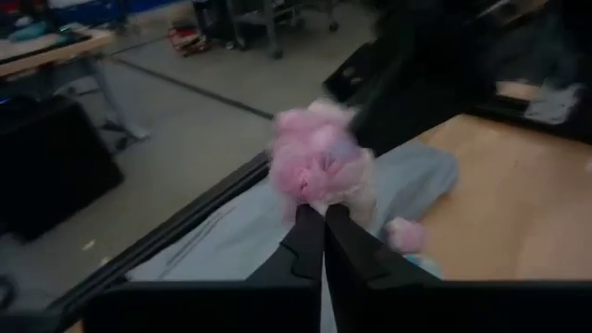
Q: Is the fuzzy pink wad at <318, 159> located within 0.044 m of the gripper's pointing line? (yes/no)
A: Yes.
Q: Which sideways direction, as seen in the image, moves the gripper toward the pale grey-blue plastic bag at <231, 230>?
A: Left.
Q: To reach the pale grey-blue plastic bag at <231, 230> in this image, which way should the fuzzy pink wad at <318, 159> go vertically?
A: Down.
